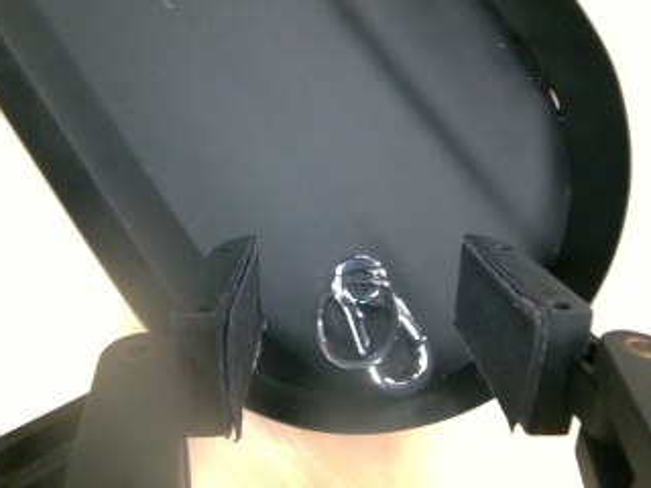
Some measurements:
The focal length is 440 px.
Query: So how far away from us is the clasp seen at (371, 326) in this picture?
A) 7.9 cm
B) 15.1 cm
Result: B
Query: What distance is the spot at (29, 367) from the camera at?
A) 28.8 cm
B) 4.2 cm
C) 15.1 cm
D) 7.9 cm
Result: C
Query: Checking: how far is the clasp seen at (371, 326) from the spot at (57, 125)?
A) 13.1 cm
B) 26.9 cm
Result: A
Query: Straight-line distance, the spot at (544, 88) to the spot at (198, 116)?
A) 2.9 cm
B) 5.9 cm
C) 12.1 cm
D) 24.8 cm
Result: C
Query: Would the spot at (198, 116) be farther from the viewpoint than the spot at (611, 88)?
A) Yes
B) No
Result: A
Query: how far between the spot at (29, 367) and the spot at (479, 39)
A) 36.9 cm
B) 19.4 cm
C) 70.1 cm
Result: B
Query: How far into the scene is the spot at (544, 88), counting from the camera?
A) 15.3 cm
B) 3.3 cm
C) 7.1 cm
Result: A
Query: From the camera, how far is the spot at (100, 238)?
A) 21.3 cm
B) 13.6 cm
Result: B
